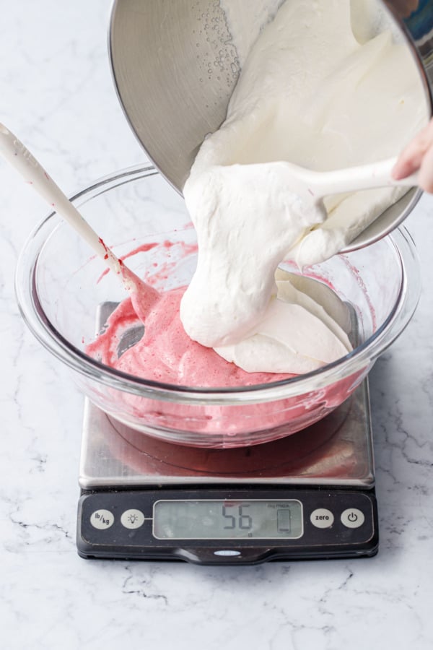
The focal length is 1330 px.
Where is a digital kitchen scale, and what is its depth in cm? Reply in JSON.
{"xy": [229, 494], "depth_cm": 74.1}
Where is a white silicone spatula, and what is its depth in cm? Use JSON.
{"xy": [340, 180], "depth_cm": 65.1}
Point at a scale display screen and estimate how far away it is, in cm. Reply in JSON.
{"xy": [228, 519], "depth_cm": 73.5}
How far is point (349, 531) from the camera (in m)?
0.732
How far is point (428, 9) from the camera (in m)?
0.586
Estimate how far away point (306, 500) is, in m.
0.740
